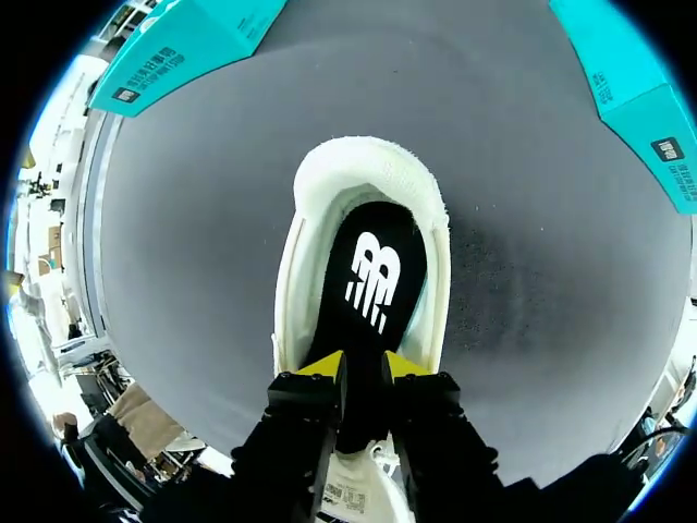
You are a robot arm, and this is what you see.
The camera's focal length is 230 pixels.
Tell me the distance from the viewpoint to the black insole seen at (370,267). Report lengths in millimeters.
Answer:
about 132mm
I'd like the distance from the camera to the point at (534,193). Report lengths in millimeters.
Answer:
about 147mm
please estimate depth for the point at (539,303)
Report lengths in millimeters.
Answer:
about 161mm
